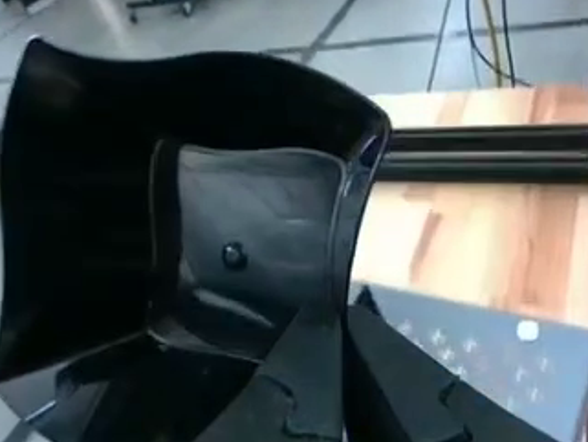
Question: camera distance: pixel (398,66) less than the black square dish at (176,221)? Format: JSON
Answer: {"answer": false}

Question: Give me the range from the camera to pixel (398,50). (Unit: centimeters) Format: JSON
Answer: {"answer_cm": 266.7}

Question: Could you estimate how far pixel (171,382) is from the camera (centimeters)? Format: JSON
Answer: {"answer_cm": 14.3}

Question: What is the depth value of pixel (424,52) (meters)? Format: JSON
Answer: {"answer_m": 2.580}

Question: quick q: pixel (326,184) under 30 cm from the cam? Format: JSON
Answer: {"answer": true}

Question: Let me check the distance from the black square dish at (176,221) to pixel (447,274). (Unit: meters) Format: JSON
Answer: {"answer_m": 0.404}

